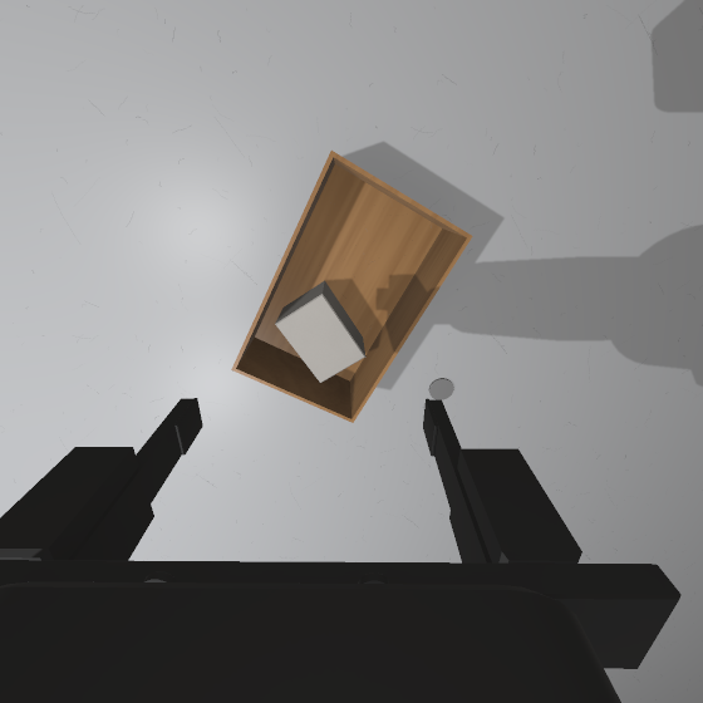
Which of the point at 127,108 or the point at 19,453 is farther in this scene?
the point at 19,453

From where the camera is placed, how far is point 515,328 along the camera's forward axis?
264 millimetres

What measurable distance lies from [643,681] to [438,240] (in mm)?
626

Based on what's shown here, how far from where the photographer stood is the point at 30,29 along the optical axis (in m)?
0.189

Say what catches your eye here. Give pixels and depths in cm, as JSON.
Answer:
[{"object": "block", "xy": [321, 332], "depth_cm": 22.1}, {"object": "bin", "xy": [363, 274], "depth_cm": 24.2}, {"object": "coin", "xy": [441, 388], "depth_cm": 28.0}]

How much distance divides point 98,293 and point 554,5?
0.315 metres

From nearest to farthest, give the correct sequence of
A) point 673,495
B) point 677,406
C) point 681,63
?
point 681,63 < point 677,406 < point 673,495

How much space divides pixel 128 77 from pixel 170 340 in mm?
155

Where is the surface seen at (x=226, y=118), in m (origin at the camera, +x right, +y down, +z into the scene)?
(-0.071, -0.132, 0.207)

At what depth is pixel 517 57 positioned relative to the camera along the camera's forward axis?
0.199 metres

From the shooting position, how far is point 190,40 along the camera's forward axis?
0.193 m

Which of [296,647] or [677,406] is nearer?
[296,647]

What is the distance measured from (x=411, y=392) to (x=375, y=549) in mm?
176

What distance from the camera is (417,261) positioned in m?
0.240

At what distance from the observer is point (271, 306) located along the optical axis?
0.819ft

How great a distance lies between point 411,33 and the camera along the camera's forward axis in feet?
0.637

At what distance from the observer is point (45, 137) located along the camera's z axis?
8.22 inches

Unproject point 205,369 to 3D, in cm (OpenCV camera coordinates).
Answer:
(-10.8, 1.3, 27.1)
